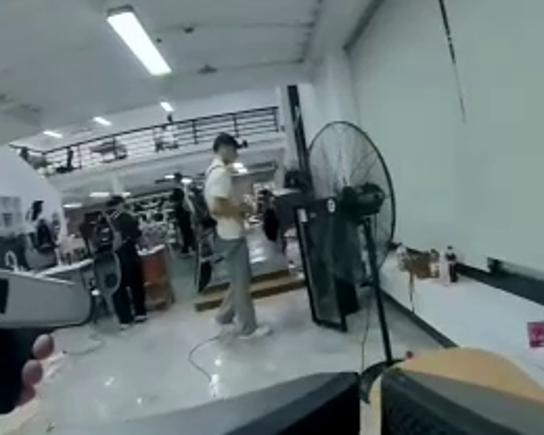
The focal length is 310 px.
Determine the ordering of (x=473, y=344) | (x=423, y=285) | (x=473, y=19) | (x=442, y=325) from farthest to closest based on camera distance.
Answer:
(x=423, y=285), (x=442, y=325), (x=473, y=344), (x=473, y=19)

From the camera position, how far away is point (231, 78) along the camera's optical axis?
420.0cm

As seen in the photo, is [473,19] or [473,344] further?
[473,344]

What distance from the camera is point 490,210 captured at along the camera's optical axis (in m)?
1.357

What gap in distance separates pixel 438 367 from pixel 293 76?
13.220 ft

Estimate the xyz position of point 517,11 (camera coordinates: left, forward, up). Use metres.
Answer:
(-0.955, 0.919, 0.885)

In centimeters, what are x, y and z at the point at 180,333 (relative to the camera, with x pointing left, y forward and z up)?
(96.9, 326.8, -117.8)

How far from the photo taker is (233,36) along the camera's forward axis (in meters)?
3.336

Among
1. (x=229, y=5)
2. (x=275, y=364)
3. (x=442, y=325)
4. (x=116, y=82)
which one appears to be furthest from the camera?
(x=116, y=82)

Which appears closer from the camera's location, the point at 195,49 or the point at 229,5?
the point at 229,5

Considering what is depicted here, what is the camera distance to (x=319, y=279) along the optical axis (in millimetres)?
2581

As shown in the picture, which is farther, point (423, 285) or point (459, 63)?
point (423, 285)

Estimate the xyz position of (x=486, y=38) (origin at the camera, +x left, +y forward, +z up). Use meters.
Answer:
(-0.954, 1.149, 0.867)

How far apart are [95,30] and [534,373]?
4.059m

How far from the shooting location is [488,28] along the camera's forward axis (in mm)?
1117

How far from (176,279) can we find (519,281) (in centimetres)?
480.7

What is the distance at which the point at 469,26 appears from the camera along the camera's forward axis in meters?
1.247

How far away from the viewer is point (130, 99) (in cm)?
428.0

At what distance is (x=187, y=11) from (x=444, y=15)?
7.612ft

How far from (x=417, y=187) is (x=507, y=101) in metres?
1.091

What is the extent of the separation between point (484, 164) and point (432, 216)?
70.6 cm

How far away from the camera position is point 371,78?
104.98 inches

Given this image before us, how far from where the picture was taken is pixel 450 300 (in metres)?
1.626
